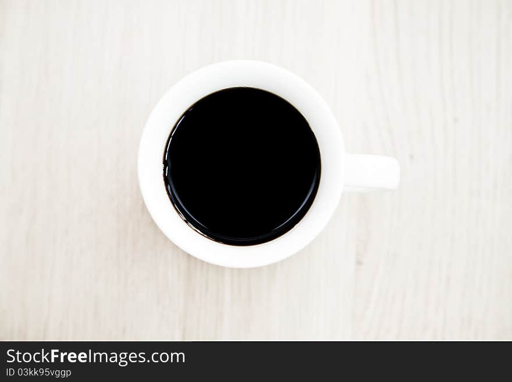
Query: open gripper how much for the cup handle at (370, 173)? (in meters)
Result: 0.016
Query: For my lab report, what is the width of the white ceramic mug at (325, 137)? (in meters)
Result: 0.092
